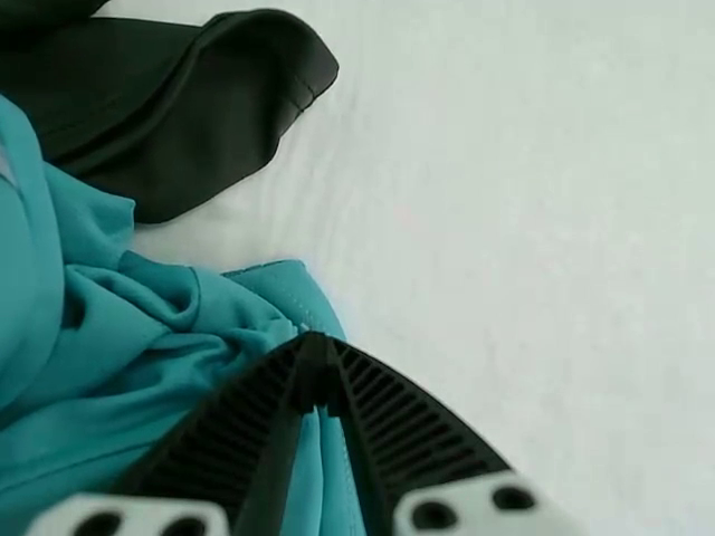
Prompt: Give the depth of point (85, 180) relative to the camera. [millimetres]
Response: around 148 millimetres

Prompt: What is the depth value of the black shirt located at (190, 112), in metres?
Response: around 0.152 metres

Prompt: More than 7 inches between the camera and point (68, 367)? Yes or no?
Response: no

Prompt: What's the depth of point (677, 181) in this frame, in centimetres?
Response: around 17.1 centimetres

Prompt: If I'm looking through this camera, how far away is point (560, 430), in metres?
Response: around 0.156 metres

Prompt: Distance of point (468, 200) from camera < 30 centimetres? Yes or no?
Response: yes

